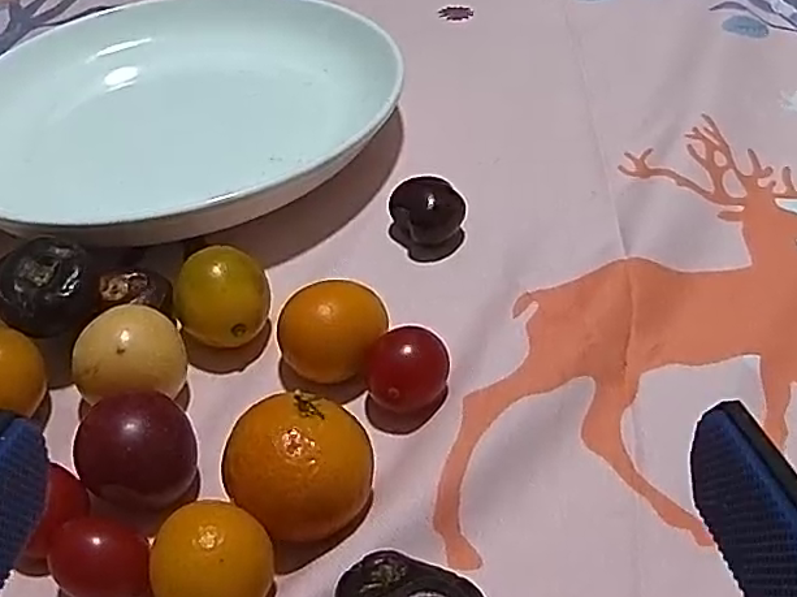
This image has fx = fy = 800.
<question>Can I get the width of the large orange near [300, 467]?</question>
<answer>roughly 0.044 m</answer>
<question>depth of the white plate near [185, 115]</question>
<answer>Close to 0.440 m.</answer>
<question>If I drew a straight line from the white plate near [185, 115] to the large orange near [300, 467], how long would it be?</question>
<answer>They're about 0.270 m apart.</answer>
<question>the depth at the large orange near [300, 467]?</question>
<answer>The depth is 0.214 m.</answer>
